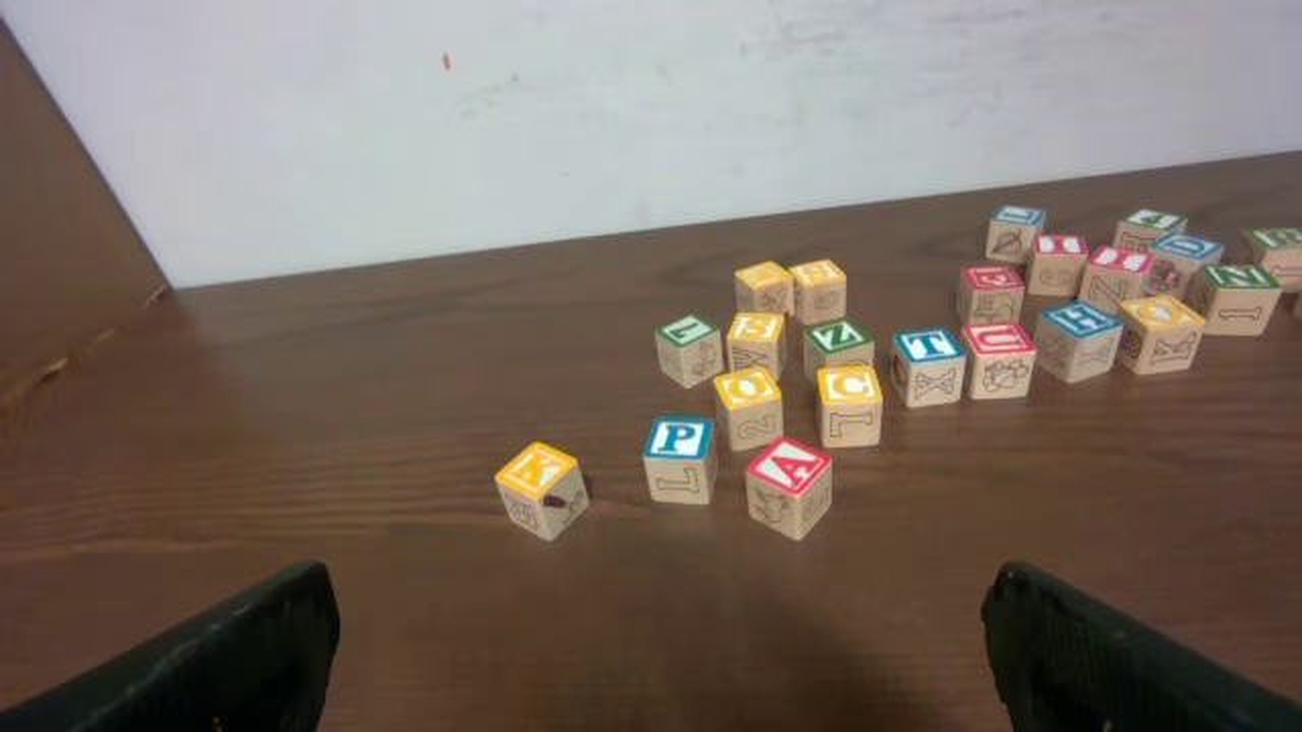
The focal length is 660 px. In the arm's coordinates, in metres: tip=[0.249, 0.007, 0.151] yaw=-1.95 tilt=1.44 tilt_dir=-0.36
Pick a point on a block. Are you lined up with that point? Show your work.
Block: at (540, 478)
Where the gripper would land, going straight down: below the image
Offset right in the image ≈ -0.071 m
Offset up in the image ≈ 0.169 m
Image right, in the arm's axes = (cos(yaw), sin(yaw)) = (cos(-1.95), sin(-1.95)) = (-0.370, -0.929)
Image up, in the arm's axes = (-sin(yaw), cos(yaw)) = (0.929, -0.370)
Move = offset right × image right + offset up × image up = -0.071 × (-0.370, -0.929) + 0.169 × (0.929, -0.370) = (0.183, 0.003) m
Goal = tip + move = (0.249, 0.007) + (0.183, 0.003) = (0.432, 0.010) m
Length of the move = √(0.183² + 0.003²) = 0.183 m
Lined up (within 0.02 m)? 0.183 ≥ 0.02, so no
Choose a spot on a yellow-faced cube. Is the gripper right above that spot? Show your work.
Yellow-faced cube: at (1164, 324)
Where the gripper would land, going straight down: below the image
Offset right in the image ≈ 0.252 m
Offset up in the image ≈ 0.236 m
Image right, in the arm's axes = (cos(yaw), sin(yaw)) = (cos(-1.95), sin(-1.95)) = (-0.370, -0.929)
Image up, in the arm's axes = (-sin(yaw), cos(yaw)) = (0.929, -0.370)
Move = offset right × image right + offset up × image up = 0.252 × (-0.370, -0.929) + 0.236 × (0.929, -0.370) = (0.126, -0.321) m
Goal = tip + move = (0.249, 0.007) + (0.126, -0.321) = (0.375, -0.314) m
Length of the move = √(0.126² + (-0.321)²) = 0.345 m
Lined up (within 0.02 m)? 0.345 ≥ 0.02, so no
